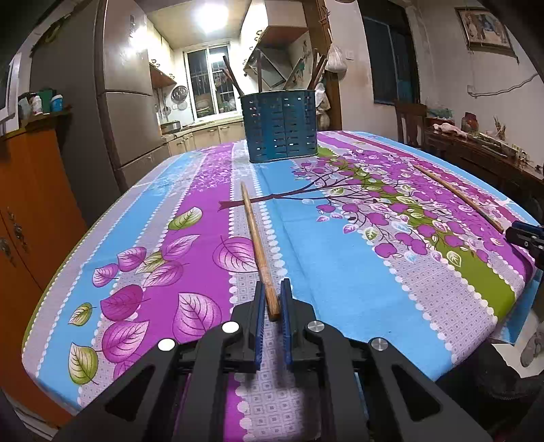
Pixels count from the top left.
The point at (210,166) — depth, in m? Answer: 0.445 metres.
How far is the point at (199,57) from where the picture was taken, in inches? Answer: 98.6 inches.
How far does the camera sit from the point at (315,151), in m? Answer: 0.417 metres.
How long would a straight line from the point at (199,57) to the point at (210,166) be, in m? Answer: 3.665 metres.
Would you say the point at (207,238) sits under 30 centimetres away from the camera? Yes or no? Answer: Yes.
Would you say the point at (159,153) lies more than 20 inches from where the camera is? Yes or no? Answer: Yes.
